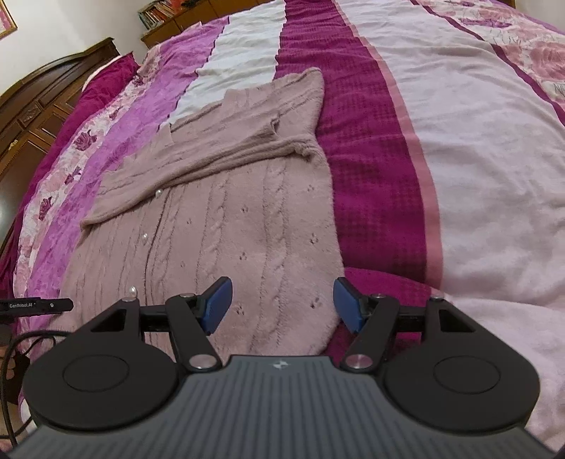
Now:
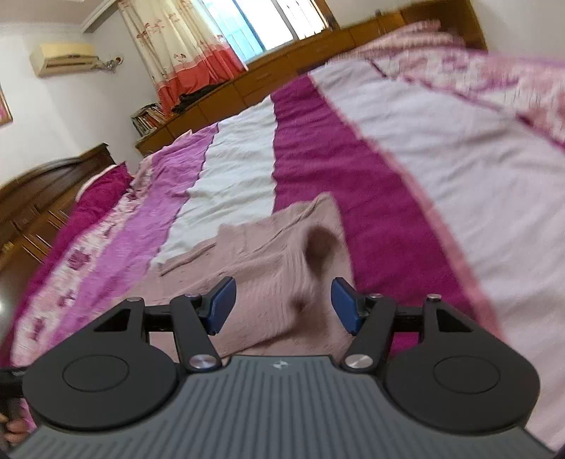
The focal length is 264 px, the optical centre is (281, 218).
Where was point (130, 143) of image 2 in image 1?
[135, 36]
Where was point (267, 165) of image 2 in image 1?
[272, 50]
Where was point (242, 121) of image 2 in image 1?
[253, 15]
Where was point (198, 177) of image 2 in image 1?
[207, 60]
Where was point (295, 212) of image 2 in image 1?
[289, 78]
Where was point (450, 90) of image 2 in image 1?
[447, 16]
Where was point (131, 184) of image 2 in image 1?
[138, 72]
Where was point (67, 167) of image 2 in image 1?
[72, 62]
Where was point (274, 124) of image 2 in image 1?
[284, 20]
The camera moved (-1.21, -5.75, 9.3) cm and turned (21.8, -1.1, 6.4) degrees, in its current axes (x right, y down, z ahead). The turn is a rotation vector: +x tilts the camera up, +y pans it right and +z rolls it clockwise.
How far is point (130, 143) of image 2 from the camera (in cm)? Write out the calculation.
Match in image 1: (135, 36)
Lens distortion: too large to triangulate
Depth ≈ 237.8 cm
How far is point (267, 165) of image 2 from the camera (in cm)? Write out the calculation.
Match in image 1: (272, 50)
Lens distortion: too large to triangulate
Depth ≈ 58.0 cm
